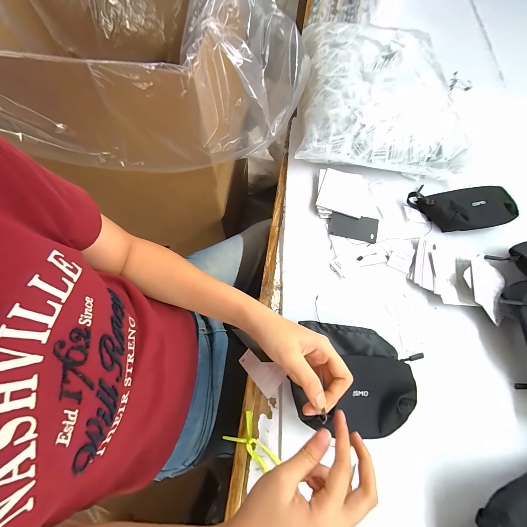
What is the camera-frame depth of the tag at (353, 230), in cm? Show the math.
Opposite edges: (328, 222), (377, 233)
Real size across the view: about 10.0 cm
Apparent size = sqrt((377 - 328)^2 + (233 - 222)^2) = 50 px
Focal length: about 240 px
Distance = focal length * real size / apparent size = 240 * 10.0 / 50 = 48.0 cm
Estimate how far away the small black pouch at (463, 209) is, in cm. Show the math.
Opposite edges: (408, 205), (516, 205)
Real size across the view: about 22.1 cm
Apparent size = 516 - 408 = 108 px
Distance = focal length * real size / apparent size = 240 * 22.1 / 108 = 49.1 cm
